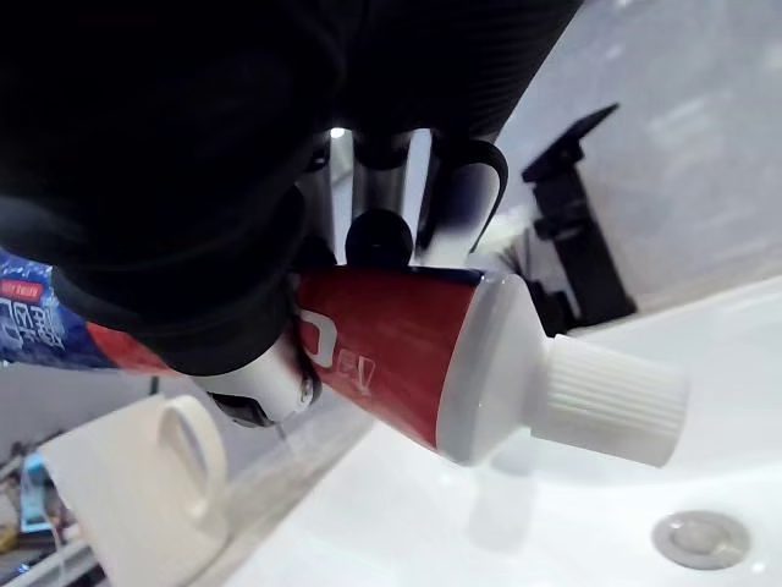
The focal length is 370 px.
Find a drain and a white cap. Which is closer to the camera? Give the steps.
Drain: at (715, 544), depth ≈ 20.0 cm
White cap: at (609, 402), depth ≈ 7.0 cm
Comparison: 7.0 < 20.0
Closer to the camera: white cap
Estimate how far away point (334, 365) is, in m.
0.092
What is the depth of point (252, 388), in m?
0.091
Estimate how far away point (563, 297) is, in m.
0.440
